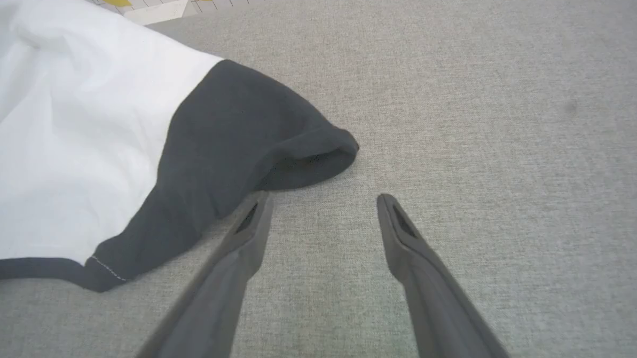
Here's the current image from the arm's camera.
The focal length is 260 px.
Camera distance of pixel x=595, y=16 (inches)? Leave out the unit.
8.1
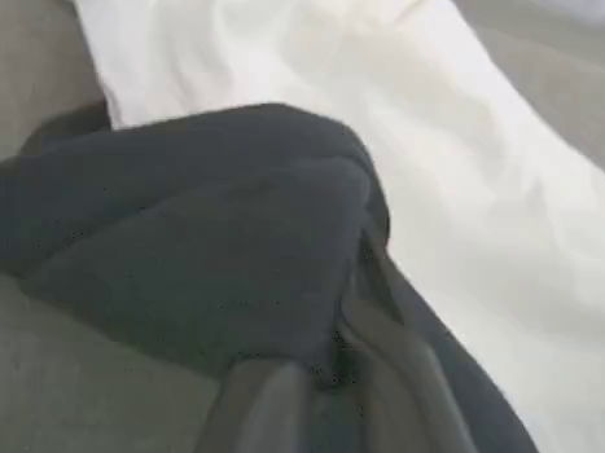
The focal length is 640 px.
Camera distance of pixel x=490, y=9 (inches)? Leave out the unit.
42.7
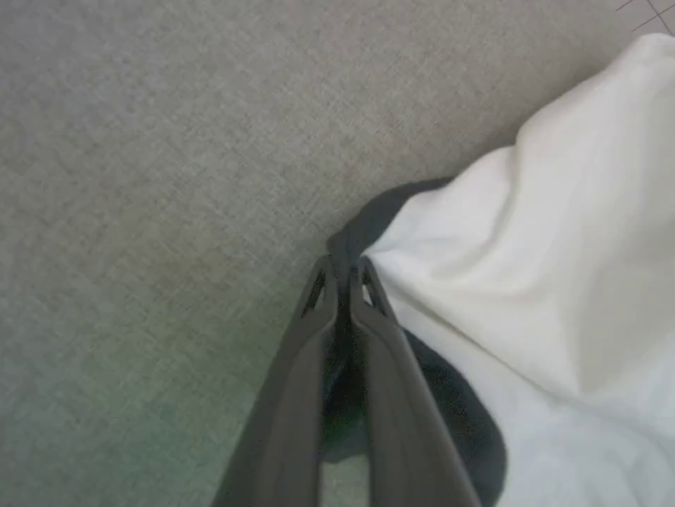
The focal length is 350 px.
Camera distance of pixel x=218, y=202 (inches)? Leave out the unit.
4.8
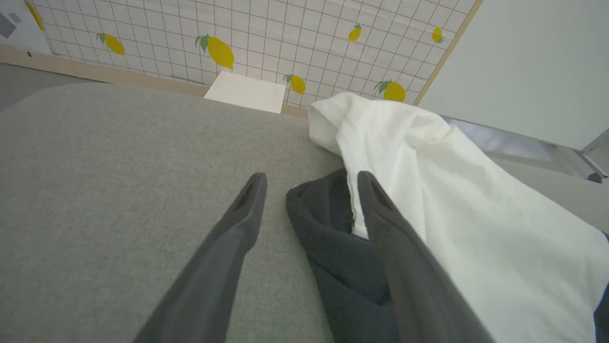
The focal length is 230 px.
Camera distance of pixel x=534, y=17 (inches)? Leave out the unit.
30.7
